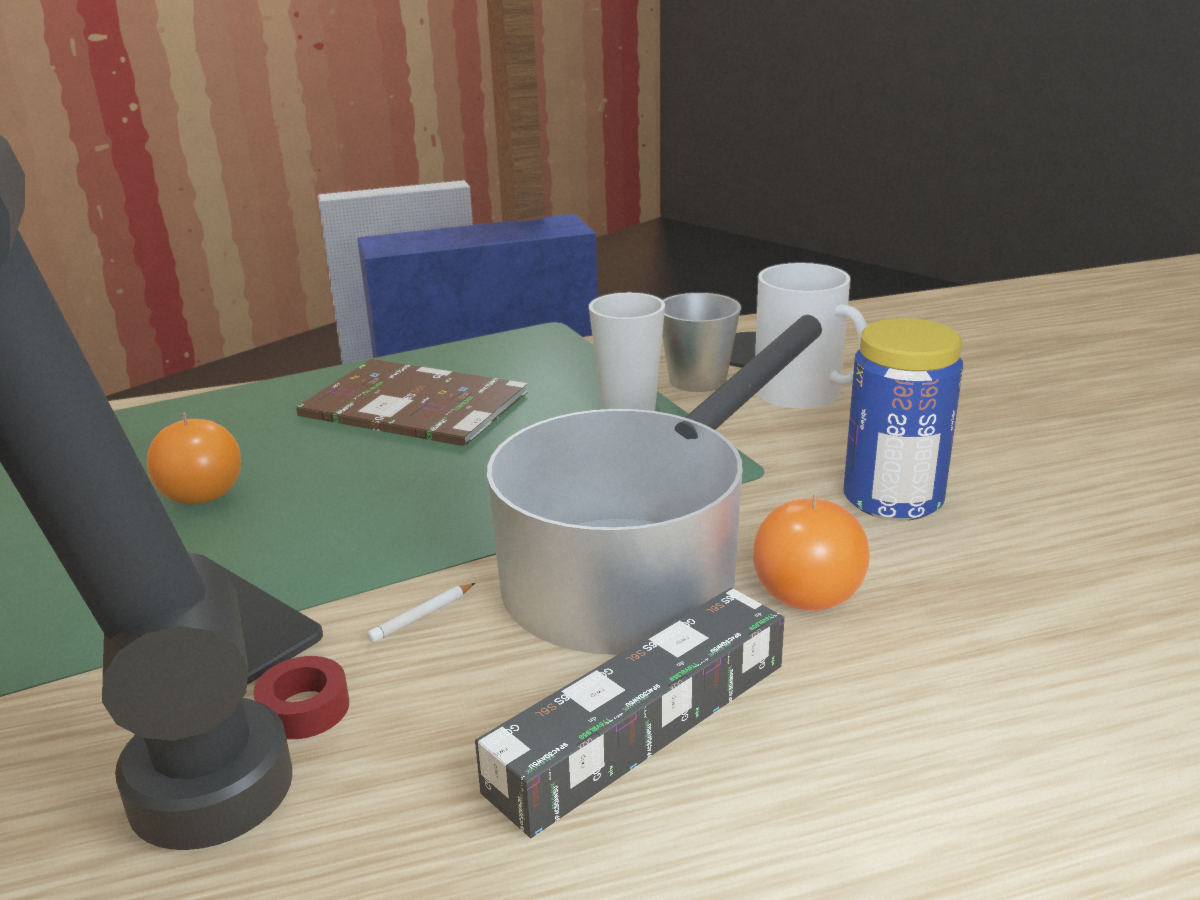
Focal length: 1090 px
Q1. Need depth of the box near (626, 710) from the camera. Measure in cm. Roughly is fine.
A1. 59 centimeters

Q2. What's the distance from my viewpoint to the mug near (823, 356), in cm? Roughly is fine.
A2. 100 centimeters

Q3. Could you estimate how far the cup near (699, 340) is from the camera, in cm? Roughly is fine.
A3. 102 centimeters

Q4. What depth does the camera see the jar near (902, 418) at, in cm? Roughly is fine.
A4. 79 centimeters

Q5. Relative to the camera, is the spot at (85, 152) nearer than the spot at (841, 364)? (Y/N)
A5. N

Q6. distance from camera to the spot at (100, 203), in cm? Roughly is fine.
A6. 325 centimeters

